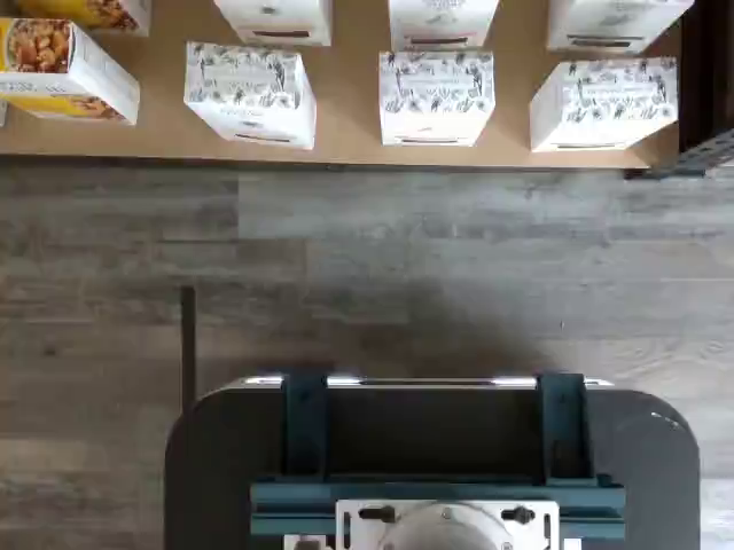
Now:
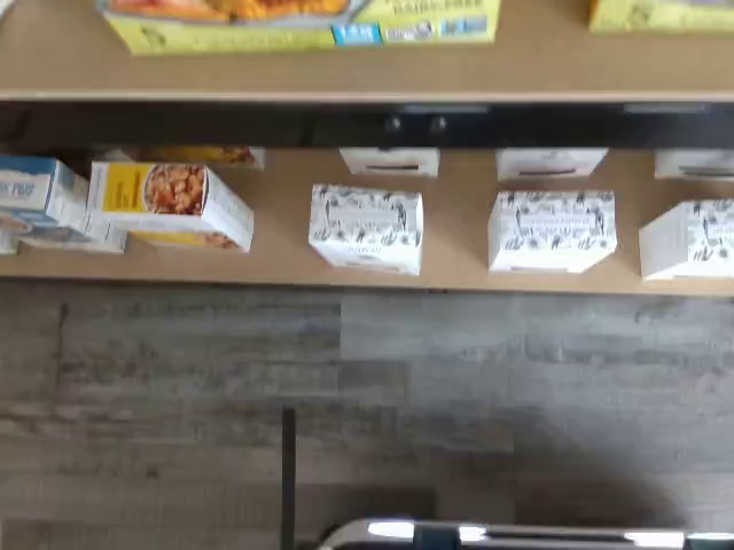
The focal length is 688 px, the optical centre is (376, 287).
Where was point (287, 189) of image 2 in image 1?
[174, 58]
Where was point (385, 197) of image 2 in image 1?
[263, 56]
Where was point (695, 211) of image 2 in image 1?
[571, 71]
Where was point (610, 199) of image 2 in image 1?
[489, 60]
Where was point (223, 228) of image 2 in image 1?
[98, 92]
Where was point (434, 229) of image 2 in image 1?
[327, 103]
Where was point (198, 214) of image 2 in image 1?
[65, 72]
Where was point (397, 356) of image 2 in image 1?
[295, 234]
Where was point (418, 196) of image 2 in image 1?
[296, 56]
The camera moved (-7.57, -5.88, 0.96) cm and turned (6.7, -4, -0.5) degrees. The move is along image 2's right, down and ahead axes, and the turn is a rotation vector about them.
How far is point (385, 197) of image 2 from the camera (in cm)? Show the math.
Same point in image 1: (263, 56)
Lens distortion: small
Without the rotation = (263, 56) rotated by (-6.7, 4, 0.5) degrees = (316, 143)
Parallax in x = 316 - 385 = -69 px
Pixels from centre = 316 - 376 = -60 px
Depth = (focal length * move right - pixels from centre * move ahead) / parallax = (688 * (-7.57) - (-60) * 0.96) / (-69) = (-5208.16 - (-57.6)) / (-69) = -5150.56 / (-69) = 74.6 cm
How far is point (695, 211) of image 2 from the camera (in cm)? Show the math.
Same point in image 1: (571, 71)
Lens distortion: small
Without the rotation = (571, 71) rotated by (-6.7, 4, 0.5) degrees = (619, 155)
Parallax in x = 619 - 695 = -76 px
Pixels from centre = 619 - 376 = 243 px
Depth = (focal length * move right - pixels from centre * move ahead) / parallax = (688 * (-7.57) - 243 * 0.96) / (-76) = (-5208.16 - 233.28) / (-76) = -5441.44 / (-76) = 71.6 cm
